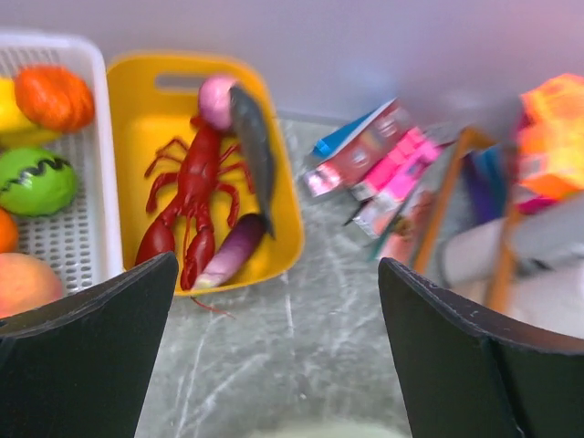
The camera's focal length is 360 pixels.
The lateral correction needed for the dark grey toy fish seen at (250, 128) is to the left.
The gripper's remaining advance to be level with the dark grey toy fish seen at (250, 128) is 0.310 metres.
